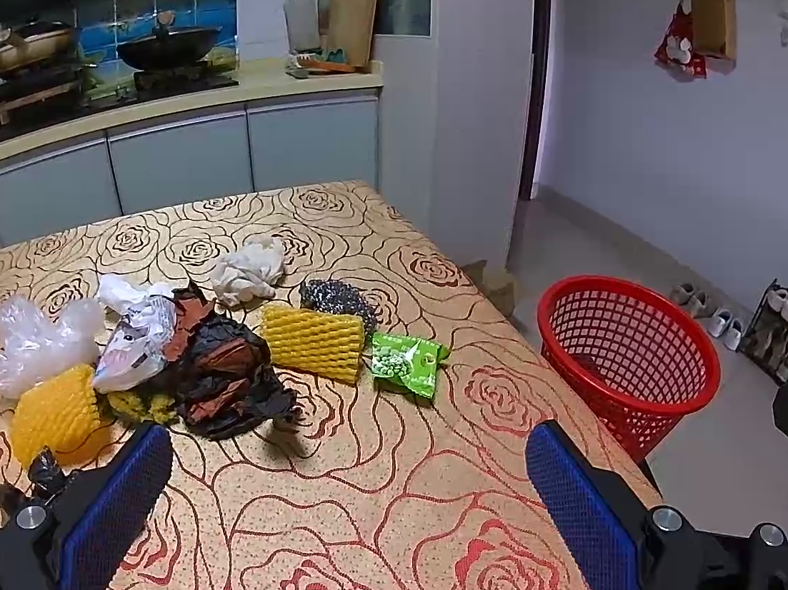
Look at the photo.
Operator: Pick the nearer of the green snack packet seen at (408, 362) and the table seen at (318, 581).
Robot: the table
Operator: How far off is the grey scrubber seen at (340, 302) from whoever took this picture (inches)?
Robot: 13.0 inches
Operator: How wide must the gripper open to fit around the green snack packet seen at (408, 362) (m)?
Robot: 0.053 metres
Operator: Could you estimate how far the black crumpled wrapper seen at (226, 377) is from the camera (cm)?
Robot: 27.0 centimetres
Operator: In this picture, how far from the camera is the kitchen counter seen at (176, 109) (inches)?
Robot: 37.4 inches
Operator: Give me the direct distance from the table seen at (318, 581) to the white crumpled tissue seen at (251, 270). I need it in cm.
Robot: 26.7 centimetres
